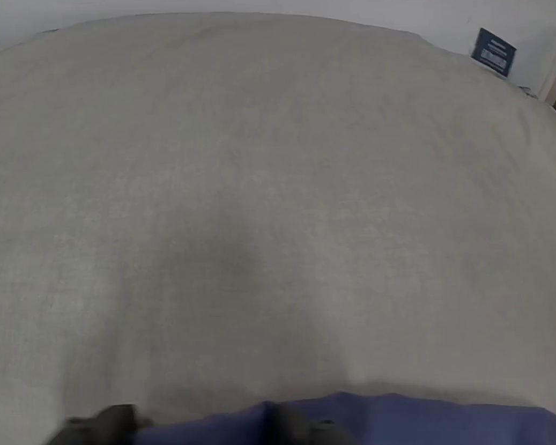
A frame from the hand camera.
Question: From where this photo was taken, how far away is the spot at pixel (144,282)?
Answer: 4.8 inches, roughly.

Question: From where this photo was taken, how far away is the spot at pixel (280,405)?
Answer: 4.0 inches, roughly.

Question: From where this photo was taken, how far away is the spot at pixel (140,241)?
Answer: 5.3 inches, roughly.

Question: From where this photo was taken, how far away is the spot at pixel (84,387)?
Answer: 3.5 inches, roughly.

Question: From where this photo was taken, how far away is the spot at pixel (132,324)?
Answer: 4.3 inches, roughly.

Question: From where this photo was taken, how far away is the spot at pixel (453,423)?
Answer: 4.1 inches, roughly.

